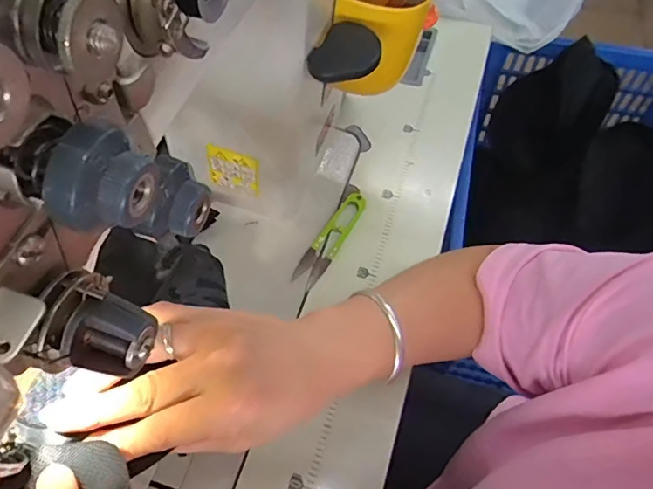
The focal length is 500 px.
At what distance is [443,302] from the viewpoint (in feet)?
1.128

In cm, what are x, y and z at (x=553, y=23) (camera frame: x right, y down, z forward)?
(34.6, -33.8, 75.6)

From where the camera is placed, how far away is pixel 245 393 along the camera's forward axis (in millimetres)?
222

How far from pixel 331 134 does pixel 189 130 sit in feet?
0.647

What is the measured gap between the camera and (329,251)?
502 mm

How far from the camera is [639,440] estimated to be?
0.231 meters

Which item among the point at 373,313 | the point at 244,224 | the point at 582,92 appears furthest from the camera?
the point at 582,92

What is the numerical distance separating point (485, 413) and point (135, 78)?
0.583 metres

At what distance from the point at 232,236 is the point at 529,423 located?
0.306 m

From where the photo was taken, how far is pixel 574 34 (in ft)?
6.060

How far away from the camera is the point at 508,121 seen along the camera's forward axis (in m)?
0.960

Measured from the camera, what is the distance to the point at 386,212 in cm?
52.9

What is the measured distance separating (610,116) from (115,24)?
108.5 centimetres

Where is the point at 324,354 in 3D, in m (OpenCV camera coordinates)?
(-0.001, 0.059, 0.268)

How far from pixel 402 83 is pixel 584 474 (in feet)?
1.573

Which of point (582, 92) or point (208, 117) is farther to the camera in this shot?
point (582, 92)

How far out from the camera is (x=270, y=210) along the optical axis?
0.504 metres

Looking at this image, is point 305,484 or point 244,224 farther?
point 244,224

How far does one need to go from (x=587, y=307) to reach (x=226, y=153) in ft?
1.016

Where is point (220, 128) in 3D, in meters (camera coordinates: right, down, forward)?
(-0.088, -0.096, 0.409)

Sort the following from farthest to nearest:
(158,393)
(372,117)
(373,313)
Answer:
1. (372,117)
2. (373,313)
3. (158,393)

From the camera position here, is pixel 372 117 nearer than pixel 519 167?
Yes

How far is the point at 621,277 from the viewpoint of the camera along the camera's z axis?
268mm
